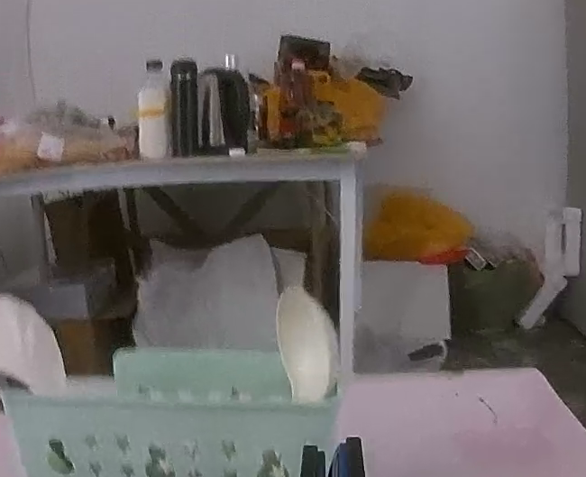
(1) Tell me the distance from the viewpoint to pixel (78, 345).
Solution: Approx. 1.434 metres.
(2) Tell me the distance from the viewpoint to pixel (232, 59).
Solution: Approx. 2.274 metres.
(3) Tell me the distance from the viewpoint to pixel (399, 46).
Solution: Approx. 2.214 metres.
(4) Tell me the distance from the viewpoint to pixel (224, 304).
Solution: Approx. 1.664 metres.
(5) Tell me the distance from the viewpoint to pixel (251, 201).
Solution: Approx. 2.100 metres.
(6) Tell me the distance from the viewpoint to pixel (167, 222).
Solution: Approx. 2.184 metres.
